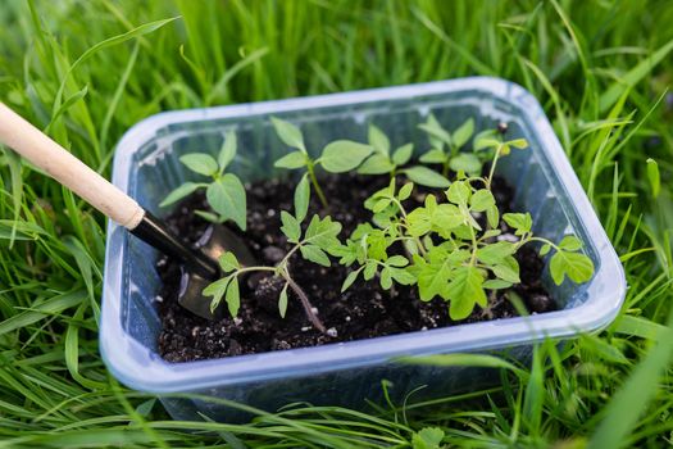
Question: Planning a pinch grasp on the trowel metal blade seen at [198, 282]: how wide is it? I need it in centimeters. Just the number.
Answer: 3.4

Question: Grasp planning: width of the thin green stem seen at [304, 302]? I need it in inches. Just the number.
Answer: 0.1

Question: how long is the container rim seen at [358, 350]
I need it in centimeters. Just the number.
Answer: 16.6

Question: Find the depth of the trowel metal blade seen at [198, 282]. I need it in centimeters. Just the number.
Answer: 37.5

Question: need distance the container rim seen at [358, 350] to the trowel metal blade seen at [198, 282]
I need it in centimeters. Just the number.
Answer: 7.4

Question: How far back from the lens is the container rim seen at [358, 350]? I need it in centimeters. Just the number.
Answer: 33.4

